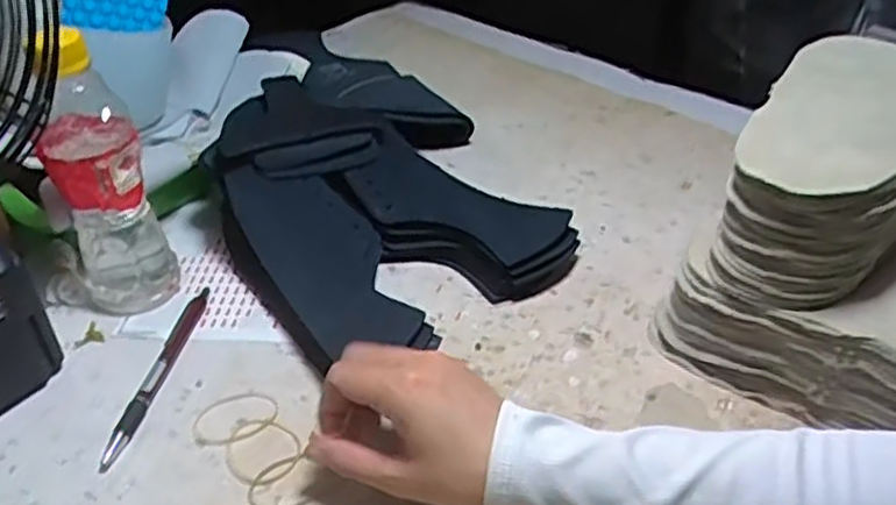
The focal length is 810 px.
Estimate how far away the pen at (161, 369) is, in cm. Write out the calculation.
Edge pixels: (207, 287), (101, 472)
Real span across the view ≈ 13.3 cm
Span in the image = √((207 - 101)² + (472 - 287)²) = 213 px
Depth = focal length · real span / span in the image = 810 · 13.3 / 213 = 50.6 cm
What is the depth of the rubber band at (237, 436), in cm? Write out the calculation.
Edge pixels: (192, 433), (277, 403)
Real span across the view ≈ 5.3 cm
Span in the image = √((277 - 192)² + (433 - 403)²) = 90 px
Depth = focal length · real span / span in the image = 810 · 5.3 / 90 = 47.7 cm
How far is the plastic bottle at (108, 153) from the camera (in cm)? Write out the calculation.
Edge pixels: (79, 30), (121, 316)
Real span across the view ≈ 17.9 cm
Span in the image = √((121 - 79)² + (316 - 30)²) = 289 px
Depth = focal length · real span / span in the image = 810 · 17.9 / 289 = 50.2 cm
